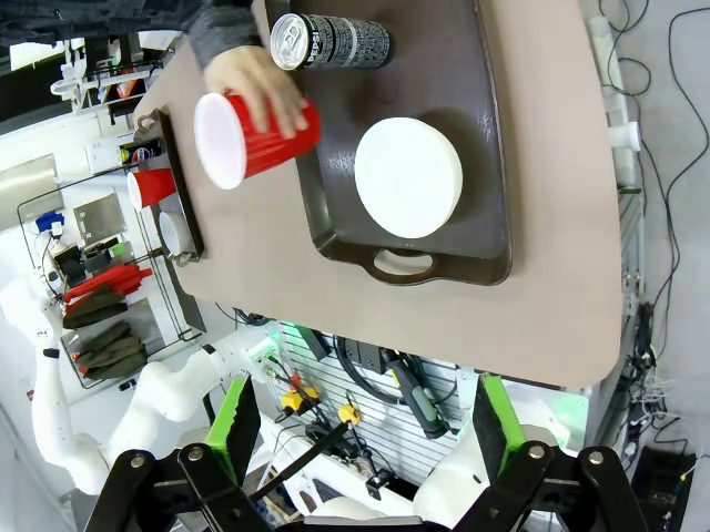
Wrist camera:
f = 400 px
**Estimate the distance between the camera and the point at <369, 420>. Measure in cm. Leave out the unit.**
96.8

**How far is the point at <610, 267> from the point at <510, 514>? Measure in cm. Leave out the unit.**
29.3

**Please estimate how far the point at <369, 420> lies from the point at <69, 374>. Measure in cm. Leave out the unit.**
435.1

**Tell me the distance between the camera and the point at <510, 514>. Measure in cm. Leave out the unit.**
7.1

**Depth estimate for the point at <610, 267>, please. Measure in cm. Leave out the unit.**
29.6

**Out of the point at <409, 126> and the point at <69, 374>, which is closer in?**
point at <409, 126>

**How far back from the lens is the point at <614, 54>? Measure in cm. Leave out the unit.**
86.1

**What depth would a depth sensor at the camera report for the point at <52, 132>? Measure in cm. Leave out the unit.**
333.0

